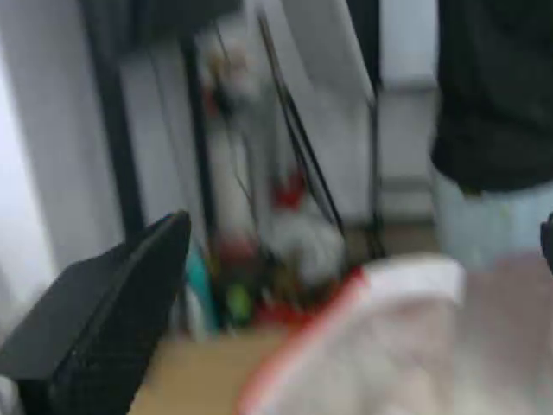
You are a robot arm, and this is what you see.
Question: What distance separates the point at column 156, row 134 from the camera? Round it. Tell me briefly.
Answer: Estimated at 117 cm.

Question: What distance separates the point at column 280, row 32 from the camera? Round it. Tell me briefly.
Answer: Estimated at 267 cm.

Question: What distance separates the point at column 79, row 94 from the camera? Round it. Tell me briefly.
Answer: Estimated at 90 cm.

